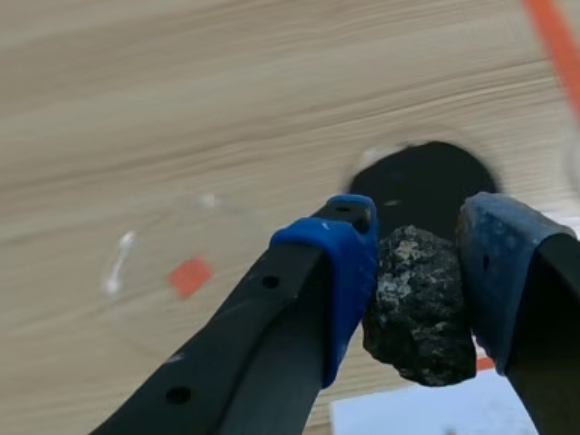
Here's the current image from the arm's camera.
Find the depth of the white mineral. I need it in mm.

Not in the image

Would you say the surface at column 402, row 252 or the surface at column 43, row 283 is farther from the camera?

surface at column 43, row 283

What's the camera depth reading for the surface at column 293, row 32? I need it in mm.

414

